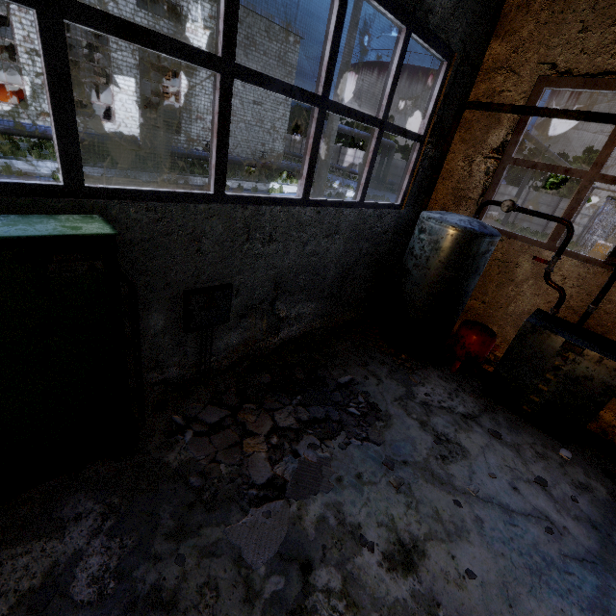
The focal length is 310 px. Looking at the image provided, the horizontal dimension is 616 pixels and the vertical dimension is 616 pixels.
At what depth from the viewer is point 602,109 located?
228 ft

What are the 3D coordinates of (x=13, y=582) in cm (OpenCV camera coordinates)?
(-228, 213, 239)

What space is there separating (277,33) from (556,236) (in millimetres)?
29995

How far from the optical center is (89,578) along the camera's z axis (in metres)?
2.49

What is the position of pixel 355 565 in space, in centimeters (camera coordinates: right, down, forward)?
(46, 247, 296)

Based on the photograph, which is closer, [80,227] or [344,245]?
[80,227]

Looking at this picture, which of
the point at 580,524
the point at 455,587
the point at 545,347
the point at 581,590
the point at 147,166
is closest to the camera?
the point at 455,587

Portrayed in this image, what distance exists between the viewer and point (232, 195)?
3508 mm

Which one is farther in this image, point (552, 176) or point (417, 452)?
point (552, 176)

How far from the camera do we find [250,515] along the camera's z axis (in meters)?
3.14

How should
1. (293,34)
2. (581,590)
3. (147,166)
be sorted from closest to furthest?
(581,590) → (147,166) → (293,34)

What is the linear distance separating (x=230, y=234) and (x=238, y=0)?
6.82 feet

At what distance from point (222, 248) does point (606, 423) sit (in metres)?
6.94

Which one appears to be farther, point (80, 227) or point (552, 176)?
point (552, 176)

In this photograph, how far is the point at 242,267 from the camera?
13.3ft

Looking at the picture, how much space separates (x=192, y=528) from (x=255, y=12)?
3214 cm

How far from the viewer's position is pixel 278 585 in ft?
8.87

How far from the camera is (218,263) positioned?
148 inches

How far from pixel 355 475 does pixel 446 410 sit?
223 cm

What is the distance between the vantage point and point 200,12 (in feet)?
69.8

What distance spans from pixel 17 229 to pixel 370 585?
4.08 metres

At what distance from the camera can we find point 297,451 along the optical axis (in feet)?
12.7

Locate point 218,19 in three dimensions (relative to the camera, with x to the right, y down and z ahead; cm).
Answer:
(-78, -253, 270)
